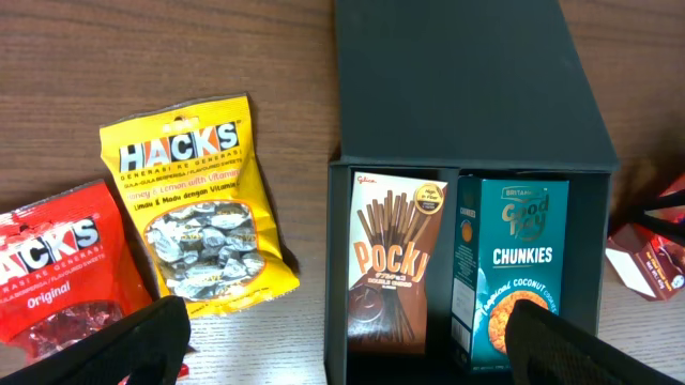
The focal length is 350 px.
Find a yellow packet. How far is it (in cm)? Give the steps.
Position in the image: (179, 159)
Edges: (169, 108), (226, 313)
Span in the image = √((226 - 169)² + (313 - 108)²) = 213 px
Physical span ≈ 16.6 cm
Depth = focal length × physical span / span in the image = 350 × 16.6 / 213 = 27.3 cm
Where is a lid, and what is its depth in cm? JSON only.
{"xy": [467, 94], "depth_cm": 24.6}
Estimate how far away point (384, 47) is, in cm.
25.1
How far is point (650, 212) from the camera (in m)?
0.309
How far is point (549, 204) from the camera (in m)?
0.278
